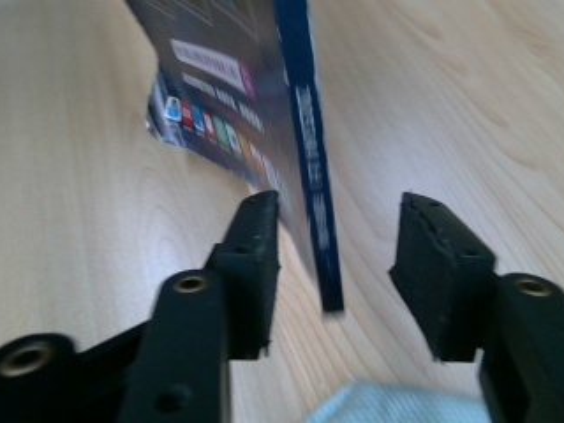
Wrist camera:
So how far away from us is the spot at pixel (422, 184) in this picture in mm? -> ~227 mm
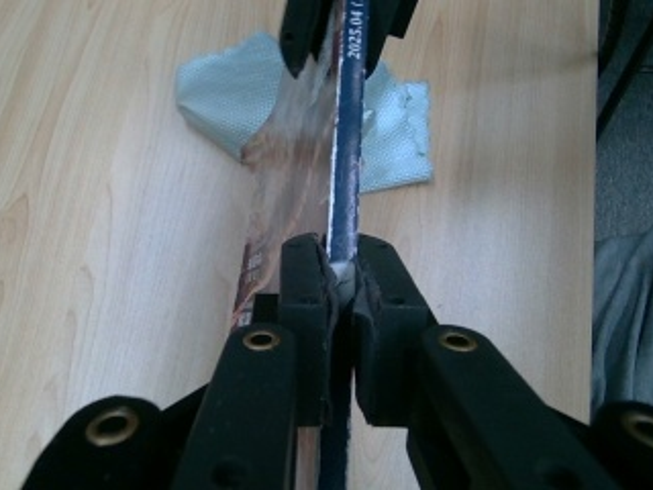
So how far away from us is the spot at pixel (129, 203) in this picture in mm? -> ~321 mm
